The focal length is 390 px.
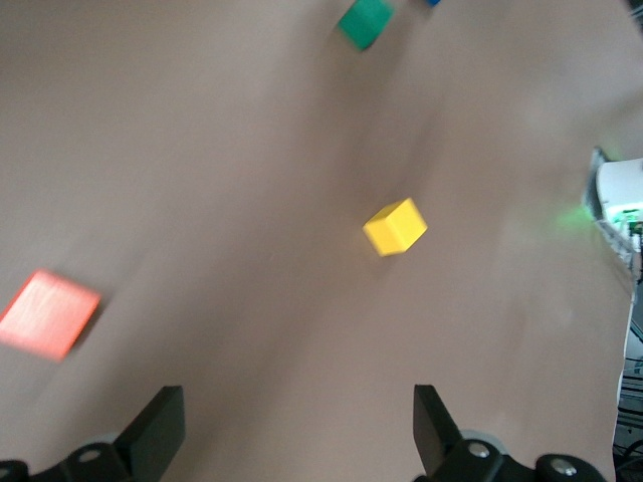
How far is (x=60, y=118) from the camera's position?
36.0 centimetres

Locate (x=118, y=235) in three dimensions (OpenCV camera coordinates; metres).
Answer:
(-0.198, -0.010, 0.371)

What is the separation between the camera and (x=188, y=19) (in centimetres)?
43.9

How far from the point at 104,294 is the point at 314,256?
22.8 centimetres

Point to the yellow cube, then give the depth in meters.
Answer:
(395, 226), 0.483 meters

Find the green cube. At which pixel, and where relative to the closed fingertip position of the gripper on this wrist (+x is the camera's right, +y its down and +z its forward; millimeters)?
(366, 20), offset (66, -362, 351)

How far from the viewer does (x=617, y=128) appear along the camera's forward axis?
1015mm

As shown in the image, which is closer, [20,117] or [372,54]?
[20,117]

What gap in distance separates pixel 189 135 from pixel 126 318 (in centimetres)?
20.2

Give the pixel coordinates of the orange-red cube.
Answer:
[47,313]

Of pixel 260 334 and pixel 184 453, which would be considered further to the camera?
pixel 260 334

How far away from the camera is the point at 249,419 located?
406mm

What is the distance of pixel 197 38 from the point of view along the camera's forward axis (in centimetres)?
44.1

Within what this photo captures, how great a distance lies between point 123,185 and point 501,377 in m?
0.601

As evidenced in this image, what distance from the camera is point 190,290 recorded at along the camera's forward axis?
39.7cm

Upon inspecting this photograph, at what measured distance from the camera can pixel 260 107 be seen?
0.470 m

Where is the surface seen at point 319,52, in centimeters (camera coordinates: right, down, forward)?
(-0.6, -26.4, 53.0)

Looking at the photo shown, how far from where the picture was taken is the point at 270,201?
459 mm

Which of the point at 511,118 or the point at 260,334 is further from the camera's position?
the point at 511,118

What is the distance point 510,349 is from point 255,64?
58.2 cm
